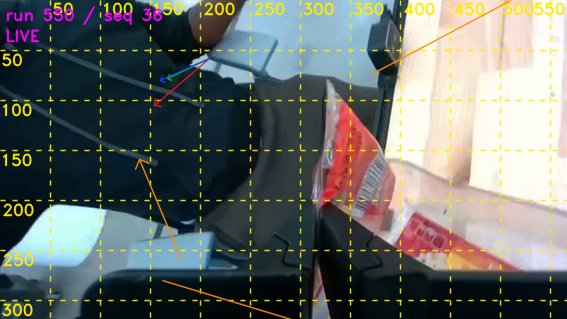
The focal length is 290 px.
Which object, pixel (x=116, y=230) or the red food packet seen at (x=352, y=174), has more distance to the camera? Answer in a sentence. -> Given pixel (x=116, y=230) and the red food packet seen at (x=352, y=174), the farther one from the lens is pixel (x=116, y=230).
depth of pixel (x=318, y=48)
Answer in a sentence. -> The range from the camera to pixel (x=318, y=48) is 168.3 cm.
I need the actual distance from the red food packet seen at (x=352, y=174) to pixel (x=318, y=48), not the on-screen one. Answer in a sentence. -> The Euclidean distance from the red food packet seen at (x=352, y=174) to pixel (x=318, y=48) measures 171.5 cm.
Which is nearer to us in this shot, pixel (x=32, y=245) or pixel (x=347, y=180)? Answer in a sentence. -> Of pixel (x=32, y=245) and pixel (x=347, y=180), the shallower in depth is pixel (x=347, y=180).
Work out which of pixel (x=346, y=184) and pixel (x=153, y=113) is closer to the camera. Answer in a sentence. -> Out of pixel (x=346, y=184) and pixel (x=153, y=113), closest to the camera is pixel (x=346, y=184).
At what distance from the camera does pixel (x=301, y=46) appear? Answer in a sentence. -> In camera coordinates, pixel (x=301, y=46) has a depth of 177.2 cm.
